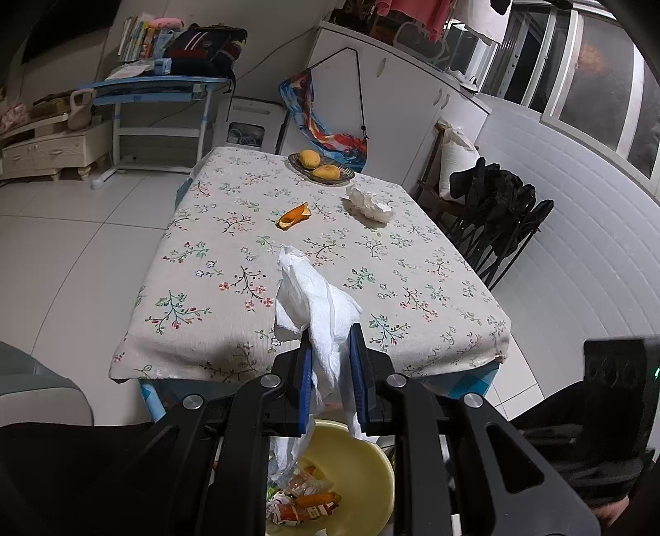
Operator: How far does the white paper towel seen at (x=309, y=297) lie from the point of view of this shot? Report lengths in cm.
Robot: About 11.2 centimeters.
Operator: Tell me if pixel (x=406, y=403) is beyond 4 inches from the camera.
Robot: No.
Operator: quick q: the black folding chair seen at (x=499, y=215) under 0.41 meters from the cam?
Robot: No.
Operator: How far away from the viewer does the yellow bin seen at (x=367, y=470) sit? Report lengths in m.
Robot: About 0.311 meters.
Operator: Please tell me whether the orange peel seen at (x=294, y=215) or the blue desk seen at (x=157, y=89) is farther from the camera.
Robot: The blue desk.
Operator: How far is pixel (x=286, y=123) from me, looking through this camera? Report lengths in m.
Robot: About 1.188 meters.
